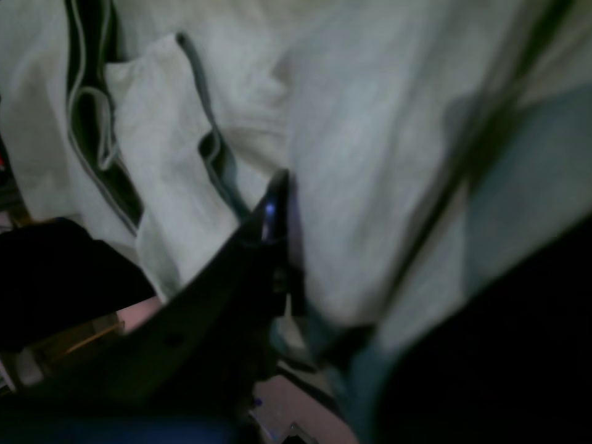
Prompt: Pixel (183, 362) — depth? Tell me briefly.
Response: Somewhere near 5.3 cm.

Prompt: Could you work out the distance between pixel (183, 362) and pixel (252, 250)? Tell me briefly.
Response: I get 3.1 cm.

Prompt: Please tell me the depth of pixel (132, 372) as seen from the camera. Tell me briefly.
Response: Approximately 5.1 cm.

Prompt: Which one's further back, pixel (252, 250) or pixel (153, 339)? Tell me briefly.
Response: Pixel (252, 250) is further away.

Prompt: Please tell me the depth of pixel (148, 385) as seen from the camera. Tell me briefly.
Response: Roughly 4.9 cm from the viewpoint.

